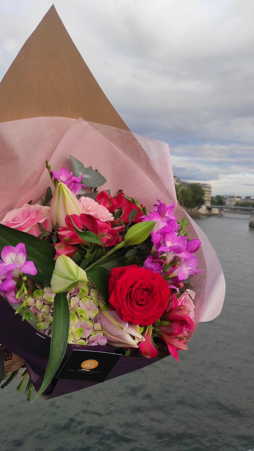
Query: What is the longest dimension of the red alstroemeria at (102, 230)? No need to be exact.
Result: 0.06 m
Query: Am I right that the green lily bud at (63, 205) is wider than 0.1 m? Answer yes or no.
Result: no
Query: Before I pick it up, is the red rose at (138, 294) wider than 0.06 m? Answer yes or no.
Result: yes
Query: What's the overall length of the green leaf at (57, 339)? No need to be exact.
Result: 0.13 m
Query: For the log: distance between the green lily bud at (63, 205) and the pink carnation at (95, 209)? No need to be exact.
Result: 0.04 m
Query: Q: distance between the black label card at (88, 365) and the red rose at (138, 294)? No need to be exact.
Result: 0.12 m
